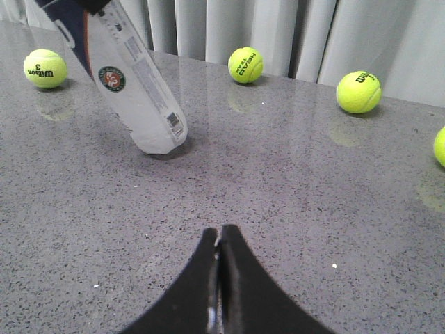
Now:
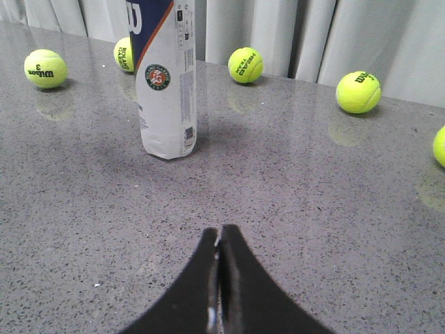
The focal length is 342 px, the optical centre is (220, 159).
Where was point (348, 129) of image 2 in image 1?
[349, 129]
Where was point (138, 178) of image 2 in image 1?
[138, 178]
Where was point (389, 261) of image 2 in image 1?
[389, 262]
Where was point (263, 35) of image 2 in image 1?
[264, 35]
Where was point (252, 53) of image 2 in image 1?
[252, 53]
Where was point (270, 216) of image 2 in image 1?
[270, 217]
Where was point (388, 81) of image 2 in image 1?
[388, 81]
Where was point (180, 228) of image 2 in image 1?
[180, 229]
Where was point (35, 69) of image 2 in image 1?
[35, 69]
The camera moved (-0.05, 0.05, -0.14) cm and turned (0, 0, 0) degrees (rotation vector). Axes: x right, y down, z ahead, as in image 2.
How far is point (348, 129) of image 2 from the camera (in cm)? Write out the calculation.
Same point in image 1: (349, 129)
Lens distortion: small
Corrected for the turn = (349, 129) rotated by (0, 0, 0) degrees = (349, 129)
Shift in x = 349 − 348 = 1 px, too small to triangulate
Depth ≈ 53.1 cm
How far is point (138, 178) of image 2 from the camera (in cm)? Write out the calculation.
Same point in image 1: (138, 178)
Lens distortion: small
Corrected for the turn = (138, 178) rotated by (0, 0, 0) degrees = (138, 178)
Shift in x = 138 − 138 = 0 px, too small to triangulate
Depth ≈ 41.5 cm
